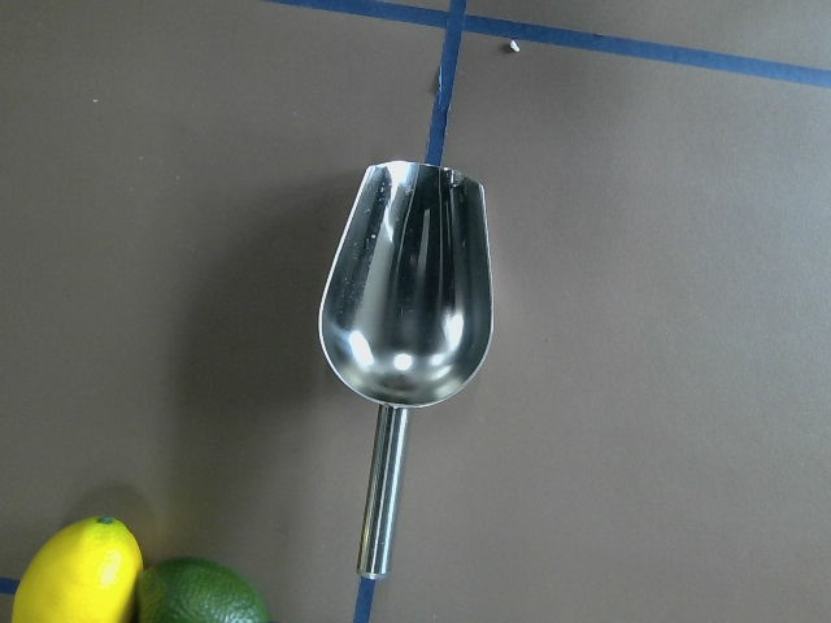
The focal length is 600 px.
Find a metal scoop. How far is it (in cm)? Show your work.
Pixel: (408, 304)
Edges: (333, 369), (477, 369)
Apparent size = 477 − 333 = 144 px
Real size ≈ 8.1 cm
Depth = focal length × real size ÷ apparent size = 600 × 8.1 ÷ 144 = 33.8 cm
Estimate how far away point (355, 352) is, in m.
0.342
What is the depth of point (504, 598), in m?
0.388
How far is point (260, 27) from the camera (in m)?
0.376
